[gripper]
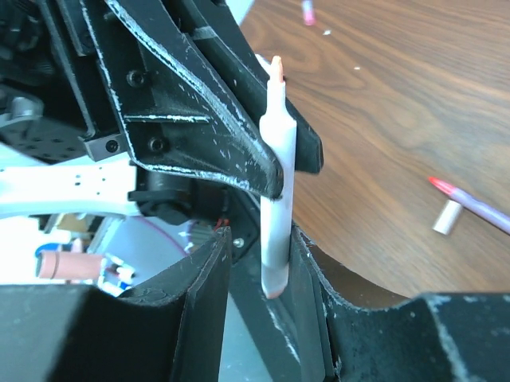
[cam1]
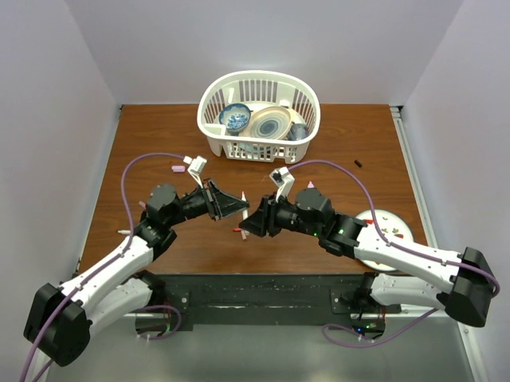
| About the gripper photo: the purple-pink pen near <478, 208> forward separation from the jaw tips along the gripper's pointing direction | 78mm. |
